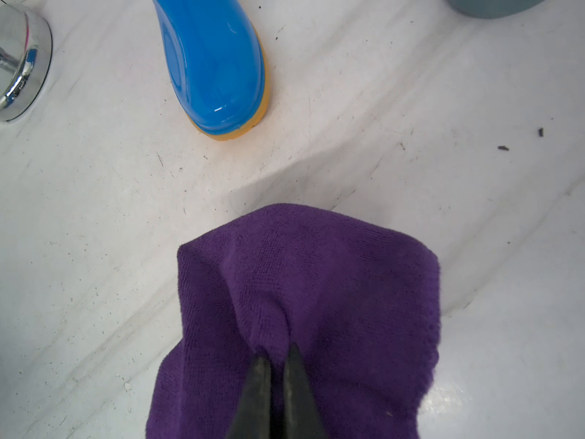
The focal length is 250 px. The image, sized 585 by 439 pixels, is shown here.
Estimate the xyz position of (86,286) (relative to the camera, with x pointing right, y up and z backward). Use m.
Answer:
(-0.216, -0.066, -0.244)

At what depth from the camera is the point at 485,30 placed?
7.11 inches

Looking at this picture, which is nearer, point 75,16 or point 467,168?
point 467,168

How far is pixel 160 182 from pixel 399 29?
24.1cm

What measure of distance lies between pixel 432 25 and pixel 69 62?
40.8cm

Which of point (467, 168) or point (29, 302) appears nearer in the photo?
point (467, 168)

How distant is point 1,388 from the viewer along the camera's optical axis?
259mm

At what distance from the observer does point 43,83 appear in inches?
12.01

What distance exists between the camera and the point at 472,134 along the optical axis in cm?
17.5

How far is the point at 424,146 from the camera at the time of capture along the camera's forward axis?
0.181 m

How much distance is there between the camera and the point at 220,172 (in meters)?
0.221

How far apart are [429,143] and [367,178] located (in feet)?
0.153

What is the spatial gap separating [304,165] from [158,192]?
14.8cm

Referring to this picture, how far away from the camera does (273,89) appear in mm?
216

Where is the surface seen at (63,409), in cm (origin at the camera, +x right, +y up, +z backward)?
(-22.8, -17.7, -23.2)

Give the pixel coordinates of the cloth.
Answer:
[314, 280]

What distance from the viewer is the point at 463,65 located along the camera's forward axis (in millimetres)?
182
